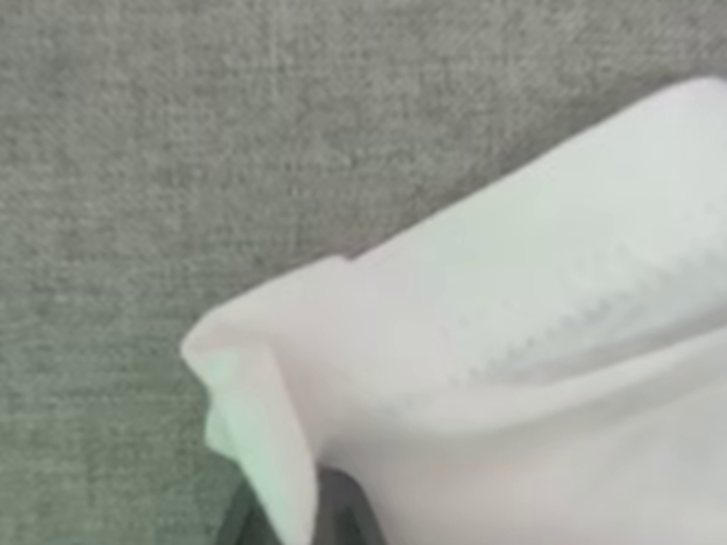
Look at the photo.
the surface at (282,220) range from camera: 103 mm.
the surface at (48,267) / the surface at (282,220) distance: 27 mm.
the surface at (133,531) distance from the surface at (146,394): 16 mm.
spatial distance the surface at (15,387) to the surface at (56,308): 10 mm.
camera range to the surface at (133,531): 99 mm.
the surface at (56,308) depth from viewpoint: 100 mm.
the surface at (258,65) depth: 103 mm.
